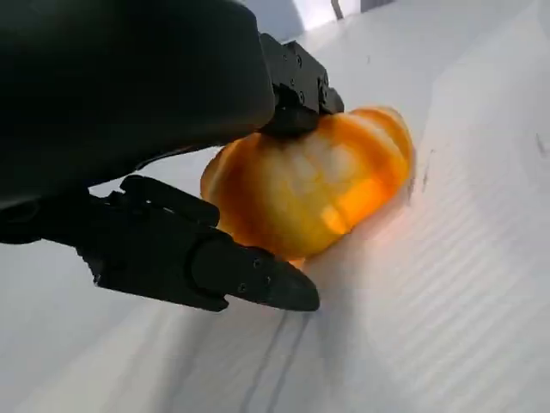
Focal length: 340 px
Seen from the camera, the surface at 363,338 lies at a depth of 12.3 cm.
The depth of the surface at 210,333 is 15.9 cm.
Measured from the camera, the closer of the surface at 534,363 and the surface at 340,276 is the surface at 534,363.
Between the surface at 455,394 and the surface at 275,342, the lens is nearest to the surface at 455,394.
From the look of it, the surface at 118,296 is 21.5 cm from the camera.
The surface at 455,394 and the surface at 534,363 sit about 2.3 cm from each other.
